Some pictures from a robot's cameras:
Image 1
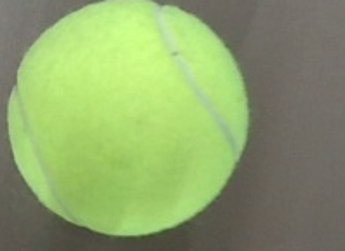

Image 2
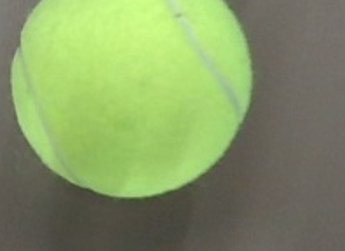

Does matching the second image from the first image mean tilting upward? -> No
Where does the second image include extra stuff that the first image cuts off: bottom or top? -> Bottom
